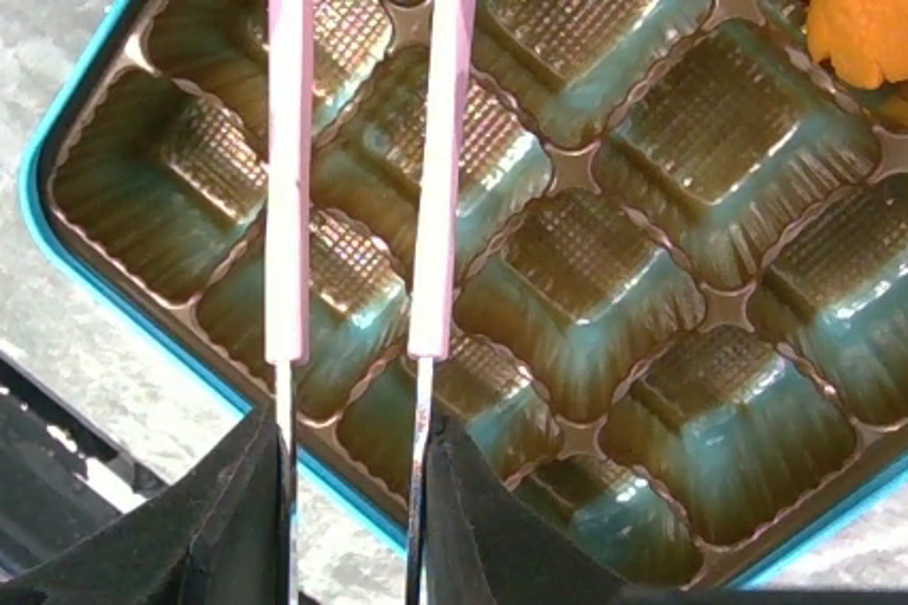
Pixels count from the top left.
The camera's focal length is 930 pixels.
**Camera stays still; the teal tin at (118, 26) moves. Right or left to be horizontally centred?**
Right.

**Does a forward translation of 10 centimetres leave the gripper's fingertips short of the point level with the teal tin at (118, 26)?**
No.

